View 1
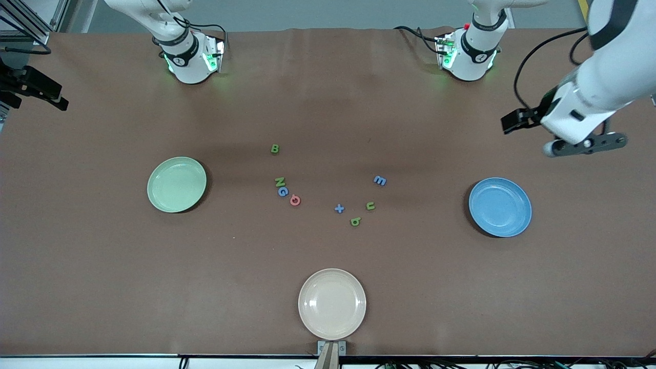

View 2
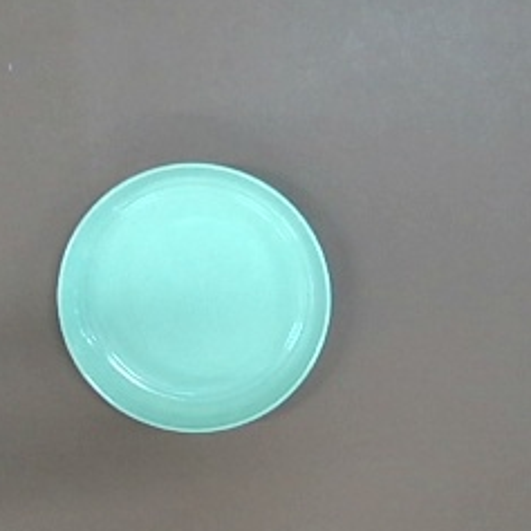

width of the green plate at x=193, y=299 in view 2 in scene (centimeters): 20
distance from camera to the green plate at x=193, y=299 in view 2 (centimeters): 65
